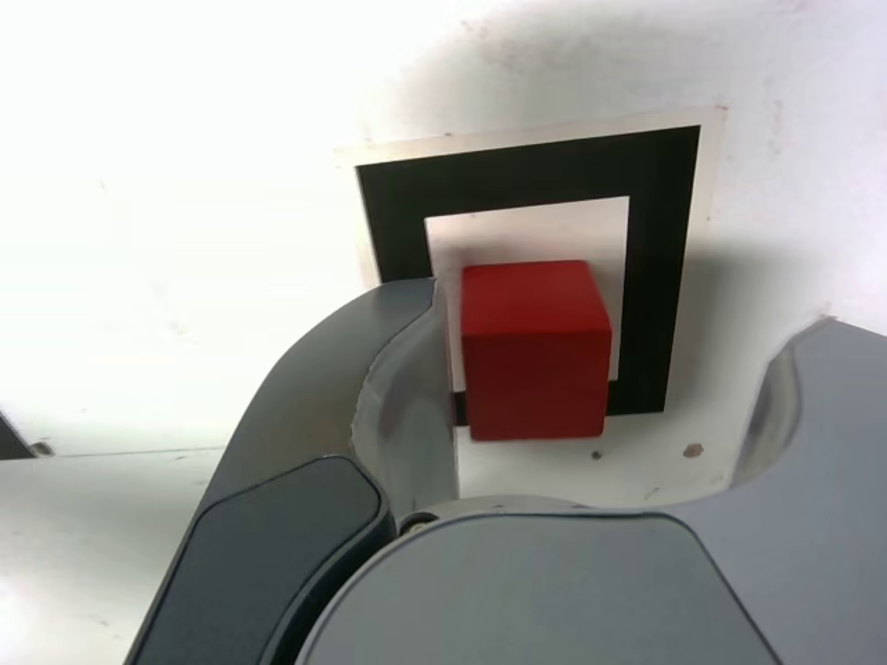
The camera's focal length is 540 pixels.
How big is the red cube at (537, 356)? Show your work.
Actual size ~ 5.4 cm
Edges: (534, 263), (540, 438)
Apparent size = sqrt((540 - 534)**2 + (438 - 263)**2) = 175 px
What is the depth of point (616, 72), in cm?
14.2
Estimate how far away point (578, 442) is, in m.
0.218
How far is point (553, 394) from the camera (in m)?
0.151
